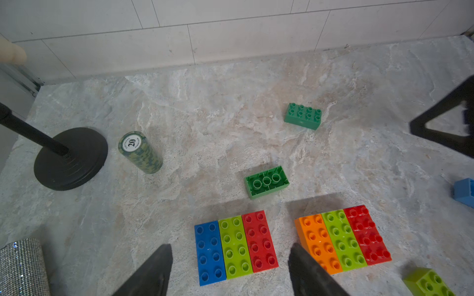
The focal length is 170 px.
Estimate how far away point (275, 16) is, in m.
0.377
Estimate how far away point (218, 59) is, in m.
0.432
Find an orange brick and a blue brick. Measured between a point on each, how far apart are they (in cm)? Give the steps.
Orange brick: at (313, 234), depth ~ 20.6 cm
Blue brick: at (211, 267), depth ~ 19.4 cm
Offset in the image plane ~ 12.9 cm
Depth offset = 20.6 - 19.4 = 1.2 cm
Total distance = sqrt(offset in the image plane**2 + depth offset**2) = sqrt(12.9**2 + 1.2**2) = 13.0 cm
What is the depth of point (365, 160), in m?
0.291
